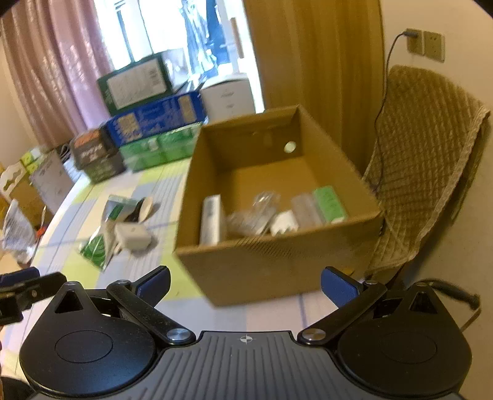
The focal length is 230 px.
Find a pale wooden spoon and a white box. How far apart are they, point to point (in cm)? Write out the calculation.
Pale wooden spoon: pixel (146, 208), depth: about 48.5 cm
White box: pixel (211, 220), depth: about 32.1 cm
Gap across the image: about 17.5 cm
Depth gap = 48.5 - 32.1 = 16.4 cm
Total distance = sqrt(gap across the image^2 + depth gap^2) = sqrt(17.5^2 + 16.4^2) = 24.0 cm
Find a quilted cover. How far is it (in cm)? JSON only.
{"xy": [422, 166], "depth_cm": 53.1}
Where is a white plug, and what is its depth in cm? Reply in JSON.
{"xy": [285, 223], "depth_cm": 35.1}
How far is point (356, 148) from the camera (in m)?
0.881
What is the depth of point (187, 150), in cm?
60.8
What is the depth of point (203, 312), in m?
0.299
